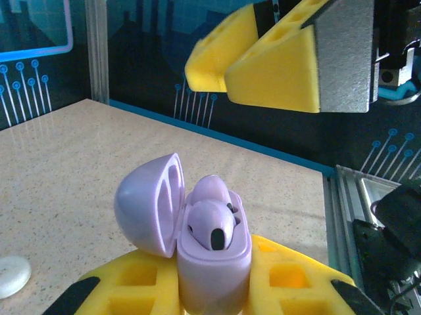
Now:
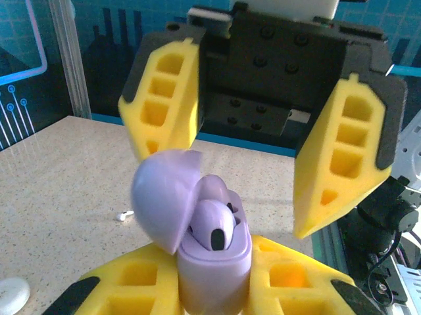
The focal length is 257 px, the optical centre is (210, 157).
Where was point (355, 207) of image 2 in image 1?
[380, 228]
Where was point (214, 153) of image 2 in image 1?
[231, 154]
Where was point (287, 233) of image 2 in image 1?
[302, 247]
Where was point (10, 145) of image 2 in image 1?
[25, 120]
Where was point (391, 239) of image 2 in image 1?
[416, 268]
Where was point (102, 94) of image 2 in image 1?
[123, 81]
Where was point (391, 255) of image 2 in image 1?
[414, 288]
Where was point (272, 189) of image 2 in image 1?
[288, 199]
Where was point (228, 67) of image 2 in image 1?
moved
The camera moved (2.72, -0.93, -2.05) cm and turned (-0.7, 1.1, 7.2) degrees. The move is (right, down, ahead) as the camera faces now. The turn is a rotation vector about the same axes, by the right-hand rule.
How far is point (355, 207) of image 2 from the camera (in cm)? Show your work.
Match in image 1: (380, 228)
Lens distortion: small
Corrected for the turn = (380, 228) rotated by (0.7, -1.1, -7.2) degrees = (380, 203)
Shift in x = 380 - 355 = 25 px
Pixels from centre = 380 - 210 = 170 px
Depth = (focal length · move right - pixels from centre · move ahead) / shift = (257 · 2.72 - 170 · (-2.05)) / 25 = (699.04 - (-348.5)) / 25 = 1047.54 / 25 = 41.9 cm
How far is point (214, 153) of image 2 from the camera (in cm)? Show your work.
Match in image 1: (231, 154)
Lens distortion: small
Corrected for the turn = (231, 154) rotated by (0.7, -1.1, -7.2) degrees = (225, 149)
Shift in x = 225 - 214 = 11 px
Pixels from centre = 225 - 210 = 15 px
Depth = (focal length · move right - pixels from centre · move ahead) / shift = (257 · 2.72 - 15 · (-2.05)) / 11 = (699.04 - (-30.75)) / 11 = 729.79 / 11 = 66.3 cm
